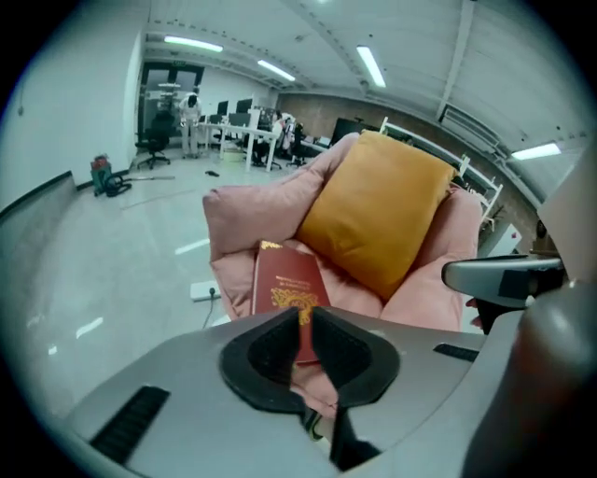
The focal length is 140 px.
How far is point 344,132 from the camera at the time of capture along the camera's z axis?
2.96m

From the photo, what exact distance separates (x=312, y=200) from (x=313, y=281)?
0.28m

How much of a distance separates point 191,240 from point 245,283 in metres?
0.90

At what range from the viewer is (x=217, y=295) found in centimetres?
66.1

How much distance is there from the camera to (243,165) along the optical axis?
8.253ft

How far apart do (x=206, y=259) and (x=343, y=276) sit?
0.85 meters

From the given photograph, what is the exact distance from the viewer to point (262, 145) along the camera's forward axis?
255.2 cm

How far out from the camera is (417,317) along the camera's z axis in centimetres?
20.0

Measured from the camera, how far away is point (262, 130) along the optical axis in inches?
79.16

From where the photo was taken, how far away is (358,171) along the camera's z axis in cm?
40.1

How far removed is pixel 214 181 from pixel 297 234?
186.6cm

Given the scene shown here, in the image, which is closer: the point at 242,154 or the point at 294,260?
the point at 294,260

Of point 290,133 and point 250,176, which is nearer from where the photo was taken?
point 250,176

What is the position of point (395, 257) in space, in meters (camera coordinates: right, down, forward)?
(0.250, 0.049, 0.329)

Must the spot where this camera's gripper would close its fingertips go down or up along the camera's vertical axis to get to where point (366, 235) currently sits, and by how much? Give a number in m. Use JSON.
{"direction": "up", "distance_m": 0.062}

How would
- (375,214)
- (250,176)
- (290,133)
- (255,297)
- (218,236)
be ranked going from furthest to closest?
(290,133), (250,176), (375,214), (218,236), (255,297)

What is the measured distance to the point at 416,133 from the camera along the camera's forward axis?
234.2 cm

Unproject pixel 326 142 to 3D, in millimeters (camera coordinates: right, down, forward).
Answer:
(720, -2706, 3466)

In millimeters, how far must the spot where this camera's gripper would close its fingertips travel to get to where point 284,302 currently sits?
159

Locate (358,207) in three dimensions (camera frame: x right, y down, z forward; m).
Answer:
(0.163, -0.088, 0.378)

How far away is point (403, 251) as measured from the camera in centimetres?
32.6

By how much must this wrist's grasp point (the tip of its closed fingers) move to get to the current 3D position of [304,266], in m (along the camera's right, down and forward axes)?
(0.000, 0.015, 0.233)

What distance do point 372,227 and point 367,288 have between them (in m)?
0.18

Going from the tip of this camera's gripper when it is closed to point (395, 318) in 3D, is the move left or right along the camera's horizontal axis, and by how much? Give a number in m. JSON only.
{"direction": "right", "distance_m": 0.190}

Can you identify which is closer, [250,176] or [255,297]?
[255,297]

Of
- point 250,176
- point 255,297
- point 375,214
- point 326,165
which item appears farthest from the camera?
point 250,176

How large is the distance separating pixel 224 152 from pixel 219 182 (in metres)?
1.41
